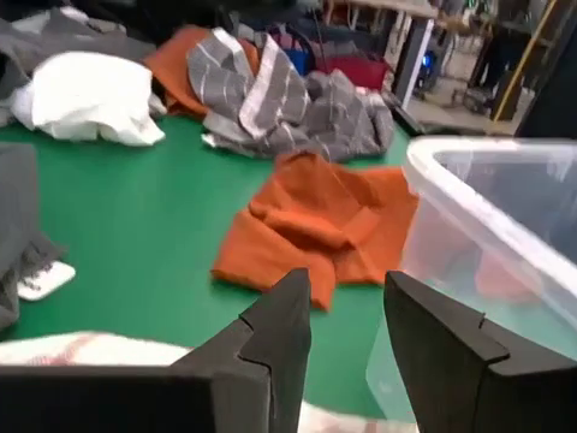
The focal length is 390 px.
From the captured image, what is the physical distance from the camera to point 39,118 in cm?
40.8

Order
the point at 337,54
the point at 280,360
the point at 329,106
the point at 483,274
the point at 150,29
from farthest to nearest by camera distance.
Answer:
the point at 337,54 → the point at 150,29 → the point at 329,106 → the point at 483,274 → the point at 280,360

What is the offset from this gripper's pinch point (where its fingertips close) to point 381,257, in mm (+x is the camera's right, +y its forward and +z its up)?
(68, 246, -19)

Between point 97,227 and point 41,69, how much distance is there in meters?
0.22

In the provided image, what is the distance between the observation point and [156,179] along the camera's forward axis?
0.40 m

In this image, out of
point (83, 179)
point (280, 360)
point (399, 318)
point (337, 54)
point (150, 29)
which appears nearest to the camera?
point (280, 360)

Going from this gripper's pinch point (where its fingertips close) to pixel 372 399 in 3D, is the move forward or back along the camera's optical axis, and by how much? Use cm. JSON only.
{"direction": "forward", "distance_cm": 13.1}

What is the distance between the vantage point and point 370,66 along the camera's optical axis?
2.22 m

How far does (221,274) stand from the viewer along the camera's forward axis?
29.7cm

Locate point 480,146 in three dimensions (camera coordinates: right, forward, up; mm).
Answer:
(109, 214, 40)

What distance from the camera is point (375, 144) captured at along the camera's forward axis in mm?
550

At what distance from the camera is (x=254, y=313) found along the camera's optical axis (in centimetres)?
7.7

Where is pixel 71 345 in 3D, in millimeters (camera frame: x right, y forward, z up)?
(-125, 231, -75)

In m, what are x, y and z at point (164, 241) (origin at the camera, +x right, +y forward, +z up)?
(-0.102, 0.327, -0.020)

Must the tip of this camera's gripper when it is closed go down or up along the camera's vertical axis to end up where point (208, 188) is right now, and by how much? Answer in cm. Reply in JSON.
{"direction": "up", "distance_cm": 4.8}

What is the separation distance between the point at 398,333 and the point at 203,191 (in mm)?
334

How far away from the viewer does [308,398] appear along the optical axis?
0.768 ft

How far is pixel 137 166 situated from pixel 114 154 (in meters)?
0.03

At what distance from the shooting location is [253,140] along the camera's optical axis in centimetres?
47.1

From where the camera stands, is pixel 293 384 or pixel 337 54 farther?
pixel 337 54

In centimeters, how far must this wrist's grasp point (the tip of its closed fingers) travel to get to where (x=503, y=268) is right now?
7.5

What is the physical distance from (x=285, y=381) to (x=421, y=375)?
0.105 feet

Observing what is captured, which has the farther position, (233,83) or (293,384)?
(233,83)

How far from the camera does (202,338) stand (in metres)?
0.25

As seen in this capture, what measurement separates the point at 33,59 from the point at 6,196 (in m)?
0.26

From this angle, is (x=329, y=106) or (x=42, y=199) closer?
(x=42, y=199)
